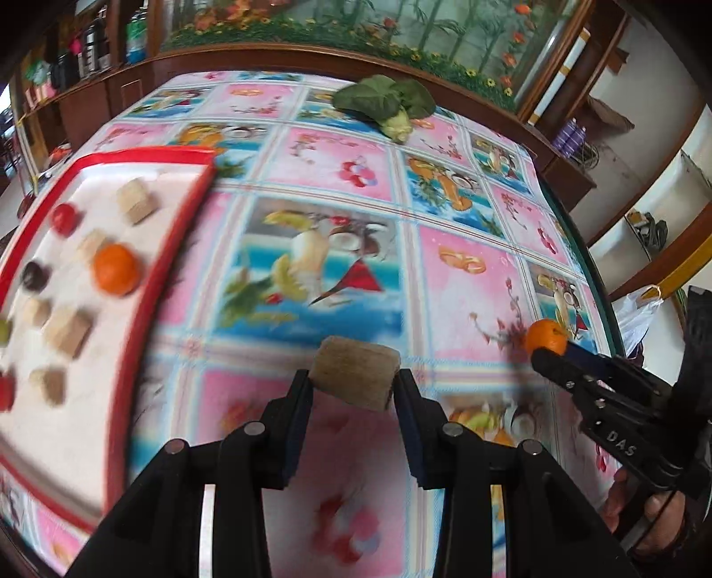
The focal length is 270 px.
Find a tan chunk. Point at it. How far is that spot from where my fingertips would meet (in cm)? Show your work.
Where the fingertips would meet: pixel (351, 377), depth ~ 13.1 cm
Tan chunk: pixel (352, 370), depth ~ 10.1 cm
Forward = object depth - fingertip depth = 10.1 - 13.1 = -3.0 cm
Right of the fingertips ~ 0.0 cm
Down from the fingertips ~ -1.1 cm
Total distance = sqrt(forward**2 + right**2 + down**2) = sqrt((-3.0)**2 + 0.0**2 + (-1.1)**2) = 3.2 cm
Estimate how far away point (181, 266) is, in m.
0.16
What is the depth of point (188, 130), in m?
0.24
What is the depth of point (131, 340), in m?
0.11
